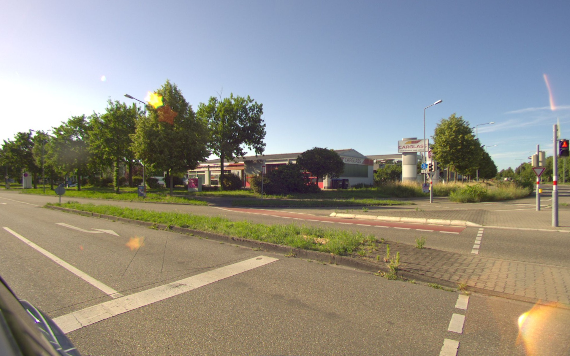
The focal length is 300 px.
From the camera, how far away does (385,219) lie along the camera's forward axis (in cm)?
1262

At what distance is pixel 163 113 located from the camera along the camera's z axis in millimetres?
25063

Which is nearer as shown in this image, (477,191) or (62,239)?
(62,239)

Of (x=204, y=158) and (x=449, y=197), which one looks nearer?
(x=204, y=158)

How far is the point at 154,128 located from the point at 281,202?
13.1 m

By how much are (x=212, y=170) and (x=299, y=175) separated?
27229 mm

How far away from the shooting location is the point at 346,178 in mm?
41839

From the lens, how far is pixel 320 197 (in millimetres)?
26286

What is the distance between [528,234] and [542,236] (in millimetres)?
545

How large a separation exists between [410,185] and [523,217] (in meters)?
15.5

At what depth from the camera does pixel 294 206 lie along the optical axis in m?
20.8

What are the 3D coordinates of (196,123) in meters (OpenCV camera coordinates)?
(-7.17, -4.44, 25.40)

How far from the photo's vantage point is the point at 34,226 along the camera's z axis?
10.6 metres

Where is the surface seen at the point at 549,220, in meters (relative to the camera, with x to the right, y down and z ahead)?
(10.32, 1.63, 11.38)

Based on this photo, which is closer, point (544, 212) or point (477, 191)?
point (544, 212)

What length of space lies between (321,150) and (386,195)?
7.37 meters

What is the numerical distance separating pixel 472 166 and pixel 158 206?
105ft

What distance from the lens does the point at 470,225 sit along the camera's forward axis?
1064 centimetres

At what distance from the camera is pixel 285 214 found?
50.9 feet

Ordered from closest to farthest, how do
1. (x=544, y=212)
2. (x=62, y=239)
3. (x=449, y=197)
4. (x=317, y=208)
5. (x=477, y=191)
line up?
(x=62, y=239) < (x=544, y=212) < (x=317, y=208) < (x=477, y=191) < (x=449, y=197)

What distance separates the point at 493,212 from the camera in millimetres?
14561

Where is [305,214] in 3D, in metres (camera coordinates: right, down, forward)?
(1.27, 1.88, 15.06)

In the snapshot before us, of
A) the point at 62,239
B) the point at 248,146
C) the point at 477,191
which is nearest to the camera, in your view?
the point at 62,239
